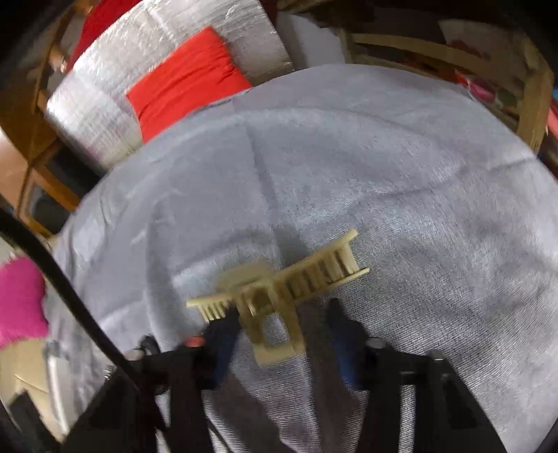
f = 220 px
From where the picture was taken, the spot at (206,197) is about 25.6 cm away.
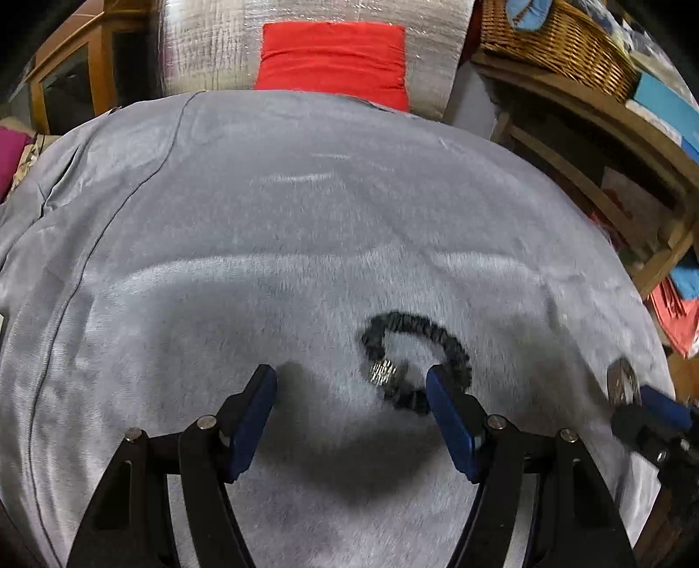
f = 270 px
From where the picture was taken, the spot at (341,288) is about 15.8 cm away.
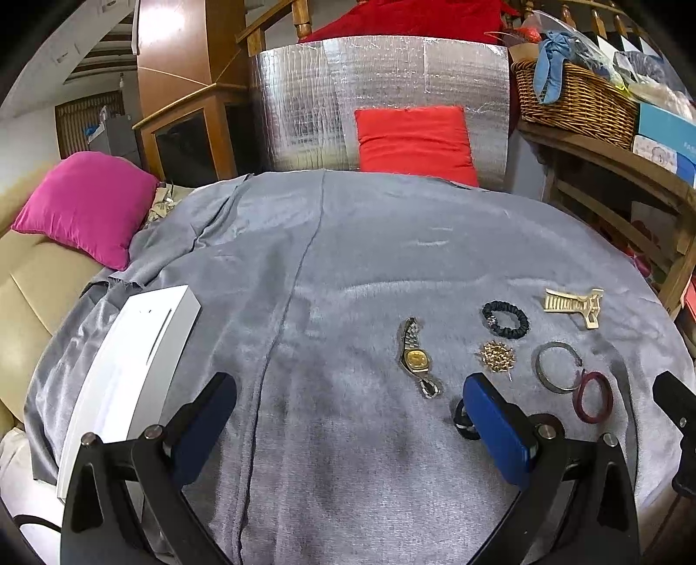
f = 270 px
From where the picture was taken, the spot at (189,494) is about 15.5 cm away.
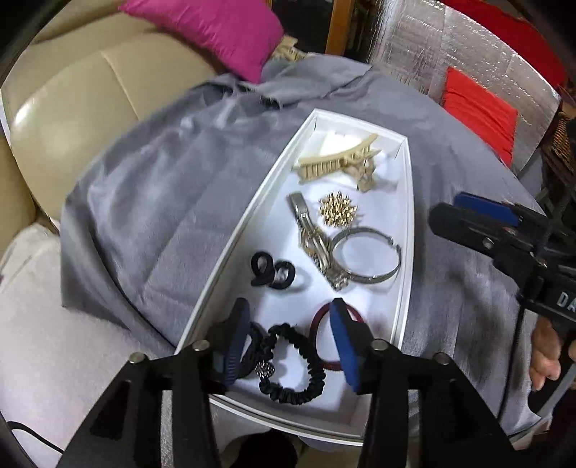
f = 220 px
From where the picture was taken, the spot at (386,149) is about 26.9 cm away.
